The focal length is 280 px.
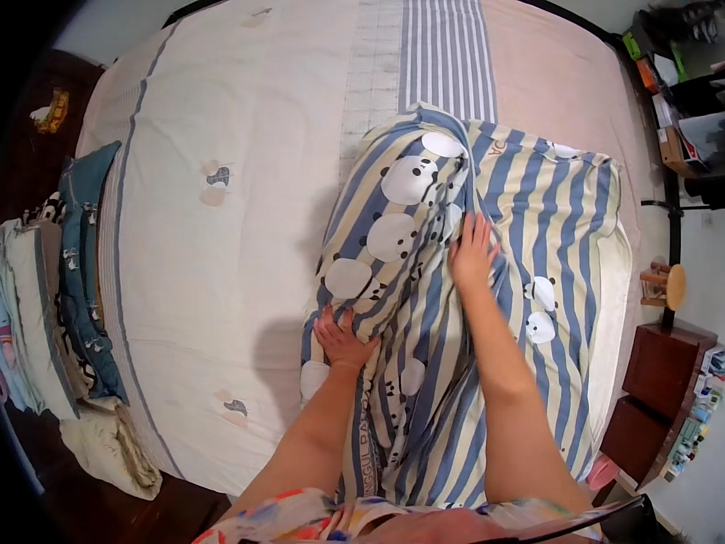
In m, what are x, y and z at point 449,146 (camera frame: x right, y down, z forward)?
(0.147, -0.225, 0.441)

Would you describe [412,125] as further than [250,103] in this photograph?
No

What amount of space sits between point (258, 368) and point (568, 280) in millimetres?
808

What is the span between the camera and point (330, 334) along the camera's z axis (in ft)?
1.86

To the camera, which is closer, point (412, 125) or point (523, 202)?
point (412, 125)

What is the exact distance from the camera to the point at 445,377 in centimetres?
55.7

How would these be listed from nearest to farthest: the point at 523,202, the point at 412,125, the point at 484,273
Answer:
the point at 412,125 < the point at 484,273 < the point at 523,202

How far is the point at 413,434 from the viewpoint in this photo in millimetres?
577

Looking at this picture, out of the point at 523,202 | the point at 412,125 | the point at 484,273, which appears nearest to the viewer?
the point at 412,125

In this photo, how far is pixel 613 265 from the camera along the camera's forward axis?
54.1 cm

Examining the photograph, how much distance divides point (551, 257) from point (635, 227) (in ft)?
1.36

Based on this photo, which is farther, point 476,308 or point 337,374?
point 337,374

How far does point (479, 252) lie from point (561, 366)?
398mm

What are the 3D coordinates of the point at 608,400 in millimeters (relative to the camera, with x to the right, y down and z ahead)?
(771, 420, 556)

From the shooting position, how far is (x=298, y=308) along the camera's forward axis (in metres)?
0.62

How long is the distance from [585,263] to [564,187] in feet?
0.68

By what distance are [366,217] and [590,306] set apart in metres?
0.61

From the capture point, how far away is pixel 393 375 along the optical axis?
1.902 ft

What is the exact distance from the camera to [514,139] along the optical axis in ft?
1.75

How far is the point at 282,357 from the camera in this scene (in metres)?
0.64

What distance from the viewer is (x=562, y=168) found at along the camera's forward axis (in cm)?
50.1

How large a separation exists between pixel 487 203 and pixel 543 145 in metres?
0.25

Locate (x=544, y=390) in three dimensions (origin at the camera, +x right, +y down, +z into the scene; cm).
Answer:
(47.3, 31.8, 57.0)
